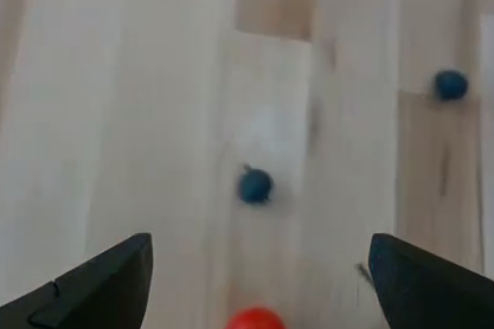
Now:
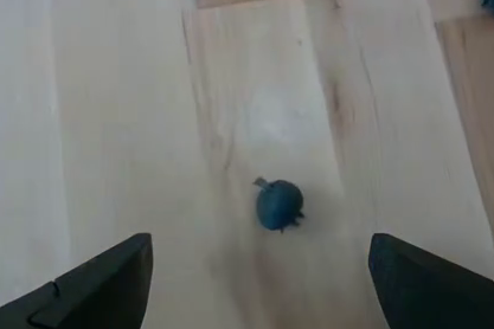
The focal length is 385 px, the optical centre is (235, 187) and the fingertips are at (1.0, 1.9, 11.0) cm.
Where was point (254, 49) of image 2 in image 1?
[266, 72]
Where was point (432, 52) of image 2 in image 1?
[391, 112]
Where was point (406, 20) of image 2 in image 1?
[380, 83]
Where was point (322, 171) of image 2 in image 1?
[291, 172]
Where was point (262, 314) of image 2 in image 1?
[223, 260]
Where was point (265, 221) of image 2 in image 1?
[242, 196]
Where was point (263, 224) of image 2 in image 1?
[240, 197]
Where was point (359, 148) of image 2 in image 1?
[321, 163]
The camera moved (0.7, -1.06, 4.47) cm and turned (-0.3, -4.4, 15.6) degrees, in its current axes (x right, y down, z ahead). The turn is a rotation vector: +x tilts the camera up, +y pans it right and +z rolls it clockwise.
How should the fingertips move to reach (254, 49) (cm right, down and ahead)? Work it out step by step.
Match in image 1: (266, 72)
Lens distortion: small
With the camera's turn undone = (266, 72) rotated by (0.3, 4.4, -15.6) degrees = (263, 61)
Parallax in y = 61 - 49 = 12 px
Pixels from centre = 61 - 187 = -126 px
Depth = (focal length · move down - pixels from centre · move ahead) / parallax = (385 · (-1.06) - (-126) · 4.47) / 12 = (-408.1 - (-563.22)) / 12 = 155.12 / 12 = 12.9 cm
Right of the camera = (x - centre x) · depth / focal length = (254 - 235) · 12.9 / 385 = 0.6 cm
Down from the camera = (y - centre y) · depth / focal length = (49 - 187) · 12.9 / 385 = -4.6 cm
Offset = (right, down, depth) - fingertips = (0.6, -4.6, 12.9) - (1.0, 1.9, 11.0) = (-0.4, -6.5, 1.9) cm
Would closing now pinch that exact spot? no
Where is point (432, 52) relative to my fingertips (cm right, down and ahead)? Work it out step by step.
Match in image 1: (391, 112)
Lens distortion: small
With the camera's turn undone = (391, 112) rotated by (0.3, 4.4, -15.6) degrees = (399, 63)
Parallax in x = 399 - 432 = -33 px
Pixels from centre = 399 - 235 = 164 px
Depth = (focal length · move right - pixels from centre · move ahead) / parallax = (385 · 0.7 - 164 · 4.47) / (-33) = (269.5 - 733.08) / (-33) = -463.58 / (-33) = 14.0 cm
Right of the camera = (x - centre x) · depth / focal length = (432 - 235) · 14.0 / 385 = 7.2 cm
Down from the camera = (y - centre y) · depth / focal length = (52 - 187) · 14.0 / 385 = -4.9 cm
Offset = (right, down, depth) - fingertips = (7.2, -4.9, 14.0) - (1.0, 1.9, 11.0) = (6.2, -6.8, 3.0) cm
Would closing now pinch that exact spot? no
